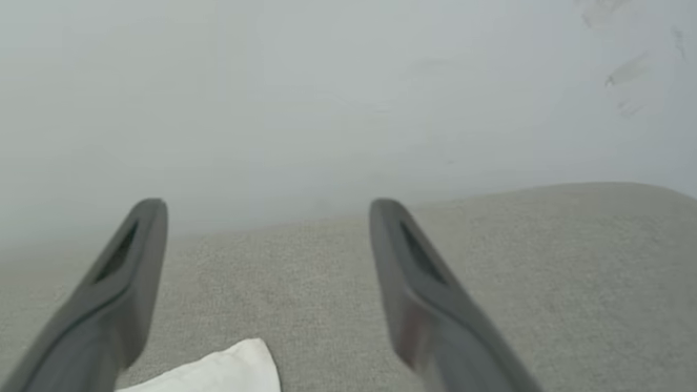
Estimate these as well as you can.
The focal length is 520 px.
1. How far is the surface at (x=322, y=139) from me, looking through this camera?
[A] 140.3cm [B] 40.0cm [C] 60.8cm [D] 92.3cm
C
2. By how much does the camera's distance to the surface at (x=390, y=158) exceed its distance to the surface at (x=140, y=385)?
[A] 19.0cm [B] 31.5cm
B
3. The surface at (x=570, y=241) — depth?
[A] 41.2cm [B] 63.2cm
A
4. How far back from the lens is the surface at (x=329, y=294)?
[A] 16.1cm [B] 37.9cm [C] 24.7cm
B
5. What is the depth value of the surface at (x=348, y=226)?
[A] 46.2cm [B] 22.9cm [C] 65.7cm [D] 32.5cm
A
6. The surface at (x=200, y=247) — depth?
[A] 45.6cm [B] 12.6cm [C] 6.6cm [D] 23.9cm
A
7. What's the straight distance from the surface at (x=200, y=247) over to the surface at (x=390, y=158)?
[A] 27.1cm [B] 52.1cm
A
